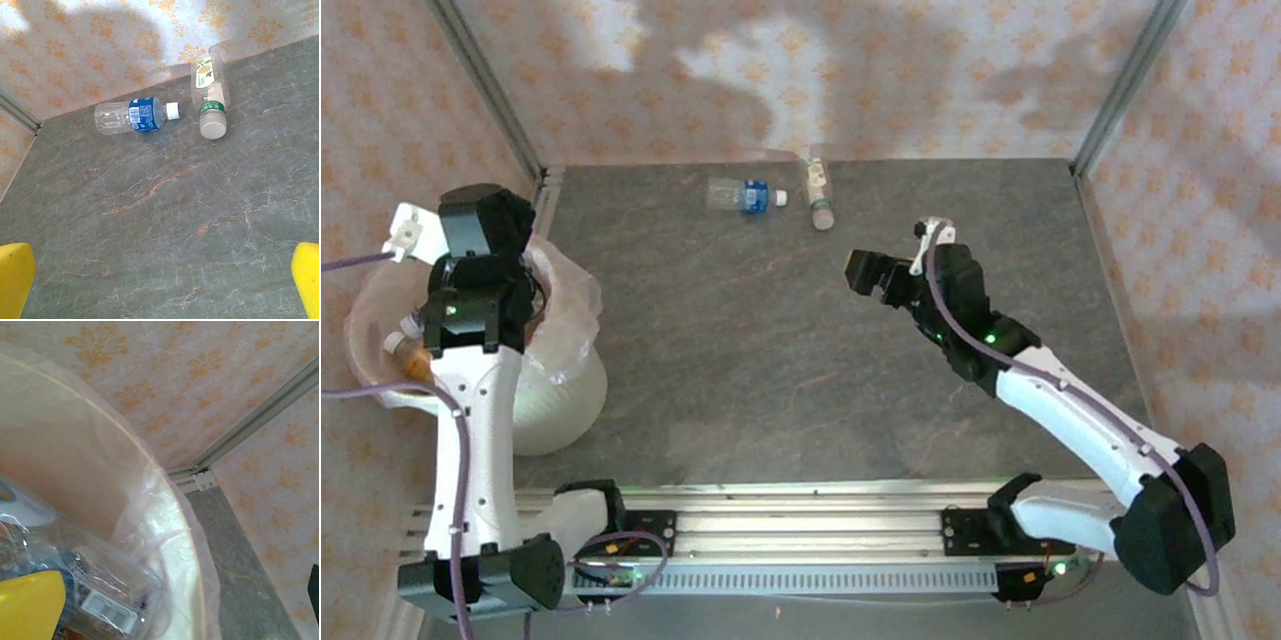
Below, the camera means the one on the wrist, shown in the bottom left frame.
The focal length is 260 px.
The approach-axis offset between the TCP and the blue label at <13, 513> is 7.0 centimeters.
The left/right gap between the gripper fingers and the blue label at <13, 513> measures 11.1 centimeters left.
